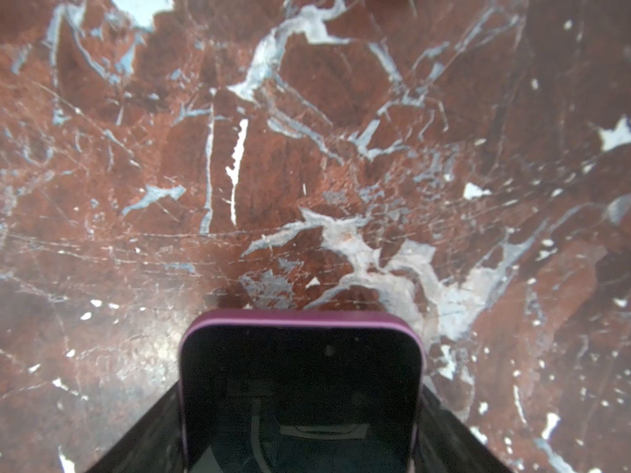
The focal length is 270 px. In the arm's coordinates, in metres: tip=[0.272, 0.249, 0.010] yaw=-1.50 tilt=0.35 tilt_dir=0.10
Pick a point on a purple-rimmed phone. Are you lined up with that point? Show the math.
Purple-rimmed phone: pixel (301, 393)
Going straight down, the gripper lands at: (291, 390)
Error right in the image ≈ 0.003 m
Error up in the image ≈ 0.009 m
Image right, in the arm's axes = (cos(yaw), sin(yaw)) = (cos(-1.50), sin(-1.50)) = (0.071, -0.997)
Image up, in the arm's axes = (-sin(yaw), cos(yaw)) = (0.997, 0.071)
Move = error right × image right + error up × image up = 0.003 × (0.071, -0.997) + 0.009 × (0.997, 0.071) = (0.009, -0.002) m
Goal = tip + move = (0.272, 0.249) + (0.009, -0.002) = (0.281, 0.247) m
Length of the move = √(0.009² + (-0.002)²) = 0.009 m
Lined up (within 0.02 m)? 0.009 < 0.02, so yes
